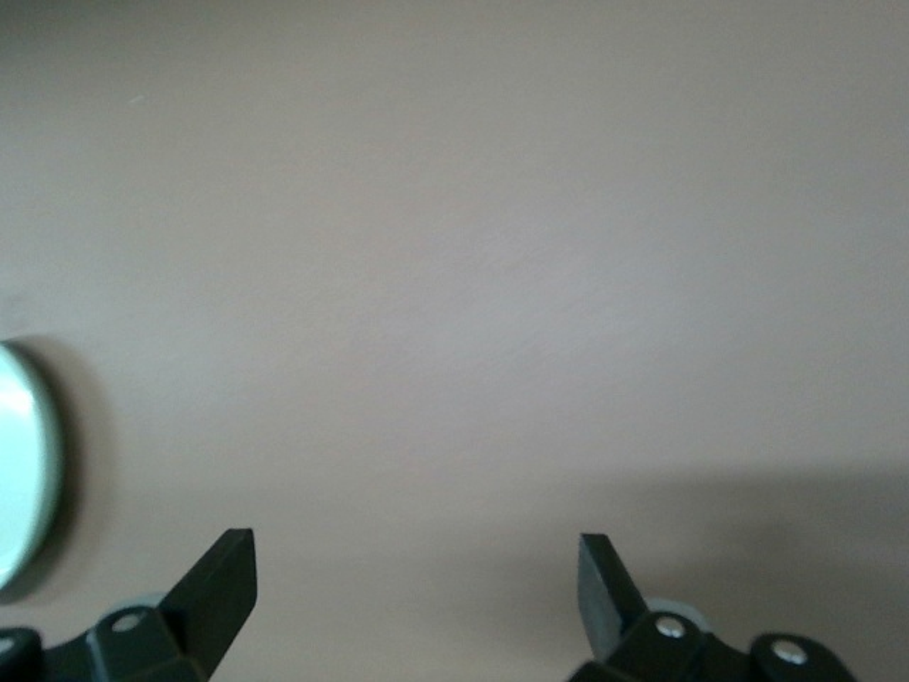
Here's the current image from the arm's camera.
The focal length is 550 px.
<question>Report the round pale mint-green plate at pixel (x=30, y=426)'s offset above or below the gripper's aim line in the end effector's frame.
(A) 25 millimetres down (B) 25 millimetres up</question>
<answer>(A)</answer>
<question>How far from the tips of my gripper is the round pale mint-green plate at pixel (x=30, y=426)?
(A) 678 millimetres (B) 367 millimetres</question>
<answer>(B)</answer>
